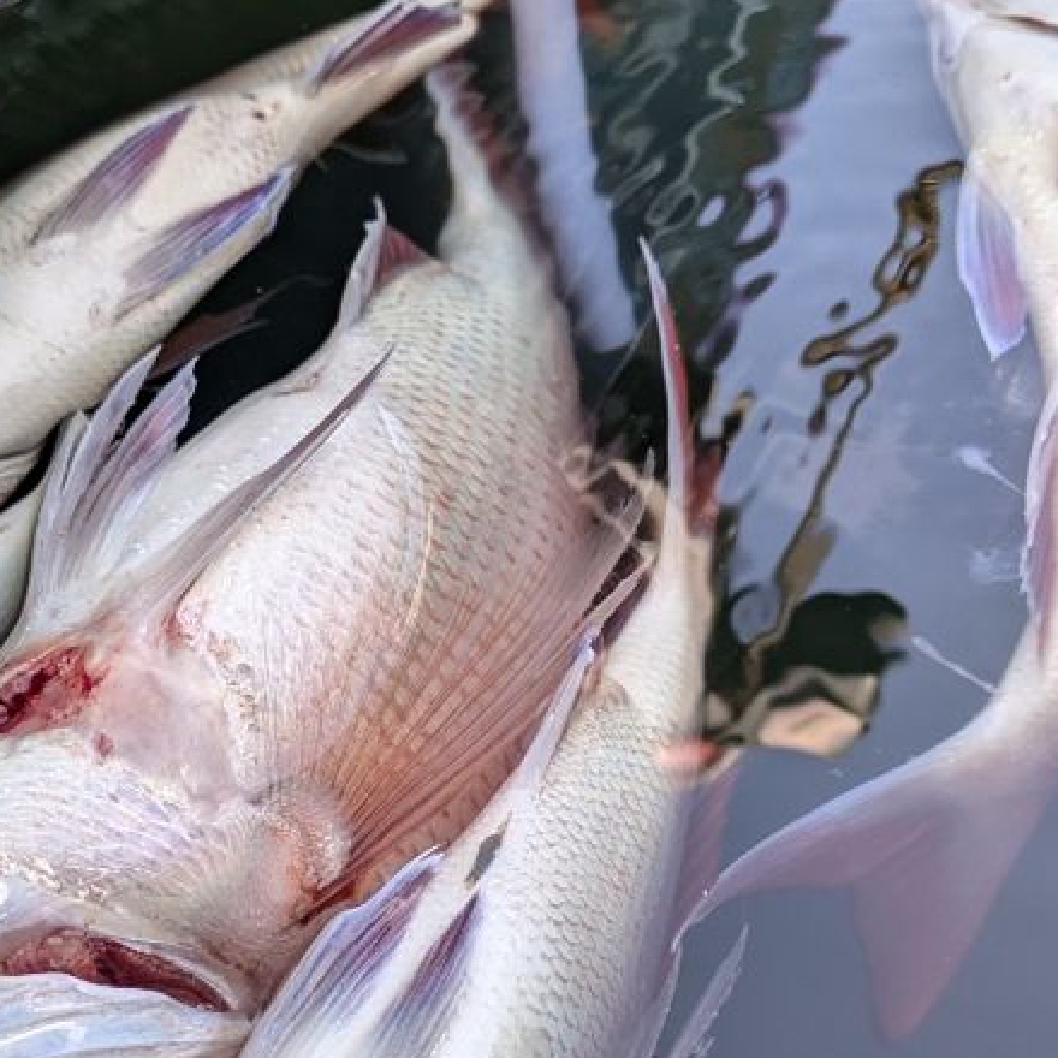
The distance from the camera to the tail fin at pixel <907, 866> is 73.9 cm.
